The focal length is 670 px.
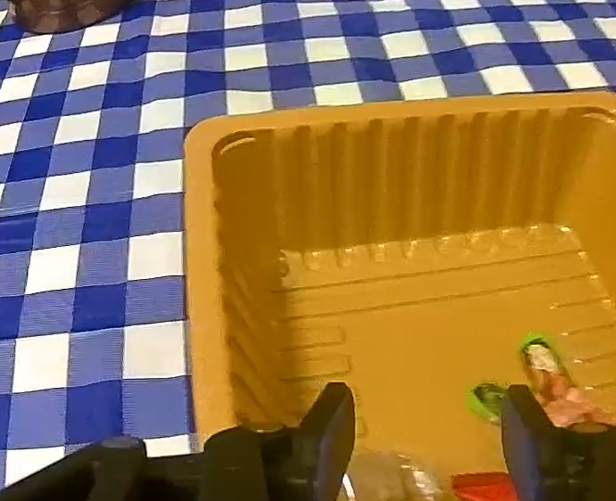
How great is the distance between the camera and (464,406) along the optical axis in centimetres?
26.6

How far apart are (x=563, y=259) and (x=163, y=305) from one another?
0.647 feet

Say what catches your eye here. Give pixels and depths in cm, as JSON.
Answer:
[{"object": "green sausage snack", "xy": [552, 378], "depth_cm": 24.2}, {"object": "brown packet", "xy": [382, 480], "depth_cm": 23.2}, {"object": "orange plastic tray", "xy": [422, 137], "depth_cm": 29.6}]

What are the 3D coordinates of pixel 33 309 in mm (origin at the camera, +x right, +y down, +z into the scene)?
(-137, 29, 308)

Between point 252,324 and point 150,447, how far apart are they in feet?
0.224

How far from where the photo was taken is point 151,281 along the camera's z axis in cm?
31.6

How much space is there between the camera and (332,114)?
11.44 inches

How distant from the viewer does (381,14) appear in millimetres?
470

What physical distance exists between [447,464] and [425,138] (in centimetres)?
14.4

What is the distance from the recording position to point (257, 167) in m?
0.293

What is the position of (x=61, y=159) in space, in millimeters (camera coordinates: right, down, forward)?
(-150, -53, 378)

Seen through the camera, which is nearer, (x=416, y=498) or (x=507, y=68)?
(x=416, y=498)

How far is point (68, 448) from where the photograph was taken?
260mm

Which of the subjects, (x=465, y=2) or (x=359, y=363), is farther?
(x=465, y=2)

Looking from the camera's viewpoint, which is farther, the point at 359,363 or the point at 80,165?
the point at 80,165

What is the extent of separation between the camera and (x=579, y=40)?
0.438 meters

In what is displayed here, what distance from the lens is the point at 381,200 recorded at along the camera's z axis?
0.313 m

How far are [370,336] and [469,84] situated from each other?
203mm
